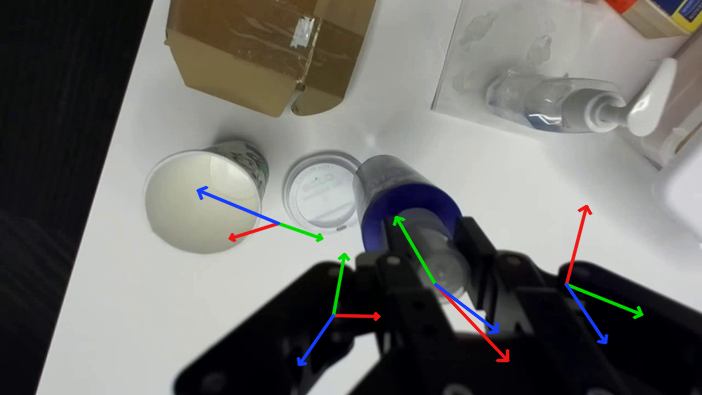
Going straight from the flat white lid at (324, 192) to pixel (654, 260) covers 38 cm.
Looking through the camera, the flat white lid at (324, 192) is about 41 cm away.
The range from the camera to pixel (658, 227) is 44 cm.
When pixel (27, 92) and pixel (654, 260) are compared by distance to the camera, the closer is pixel (654, 260).
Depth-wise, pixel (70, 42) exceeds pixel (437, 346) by 101 cm.
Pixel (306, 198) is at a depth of 41 cm.
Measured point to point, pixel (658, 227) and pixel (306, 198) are 38 cm apart.
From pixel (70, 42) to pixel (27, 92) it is 21 cm.
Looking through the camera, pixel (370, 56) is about 38 cm away.
